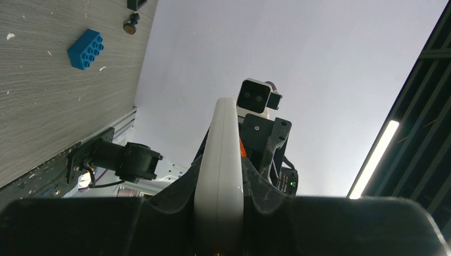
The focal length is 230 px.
- At what distance from the camera does the blue studded block appear?
- Approximately 35.6 cm
- How long does the blue studded block measure from end to end?
- Approximately 7.1 cm
- How far away from the viewer does the long white plastic remote control sit?
- Approximately 10.3 cm
